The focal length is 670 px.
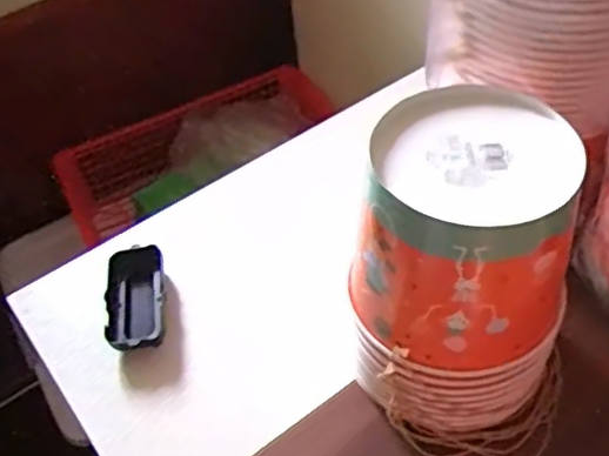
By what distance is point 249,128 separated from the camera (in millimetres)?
1207

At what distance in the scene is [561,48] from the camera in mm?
494

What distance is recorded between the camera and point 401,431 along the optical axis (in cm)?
52.0

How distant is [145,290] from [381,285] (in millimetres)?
276

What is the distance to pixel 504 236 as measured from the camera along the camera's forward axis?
0.387 metres

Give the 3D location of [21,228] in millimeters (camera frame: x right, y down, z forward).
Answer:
(-478, 1, 1141)

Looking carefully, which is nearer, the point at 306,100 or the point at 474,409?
the point at 474,409

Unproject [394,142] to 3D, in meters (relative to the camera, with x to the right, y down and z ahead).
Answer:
(0.059, -0.056, 0.443)

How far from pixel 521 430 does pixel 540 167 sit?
22.6 centimetres

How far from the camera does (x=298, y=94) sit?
123.6cm

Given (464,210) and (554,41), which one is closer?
(464,210)

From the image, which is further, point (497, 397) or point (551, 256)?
point (497, 397)

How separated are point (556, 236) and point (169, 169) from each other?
0.885 m

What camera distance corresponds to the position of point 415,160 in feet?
1.415

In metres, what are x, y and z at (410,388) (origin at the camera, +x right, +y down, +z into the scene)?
(0.078, 0.117, 0.490)

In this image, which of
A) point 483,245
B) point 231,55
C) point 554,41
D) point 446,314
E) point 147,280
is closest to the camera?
point 483,245

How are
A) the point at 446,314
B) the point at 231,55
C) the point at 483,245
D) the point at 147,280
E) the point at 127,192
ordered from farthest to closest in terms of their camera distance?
the point at 231,55, the point at 127,192, the point at 147,280, the point at 446,314, the point at 483,245

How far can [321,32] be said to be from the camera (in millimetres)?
1322

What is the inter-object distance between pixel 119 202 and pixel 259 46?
0.410m

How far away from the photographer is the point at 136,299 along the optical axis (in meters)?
0.625

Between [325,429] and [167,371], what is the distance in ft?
0.477

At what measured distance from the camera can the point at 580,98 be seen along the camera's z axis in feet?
1.715

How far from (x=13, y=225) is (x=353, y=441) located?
2.673 feet
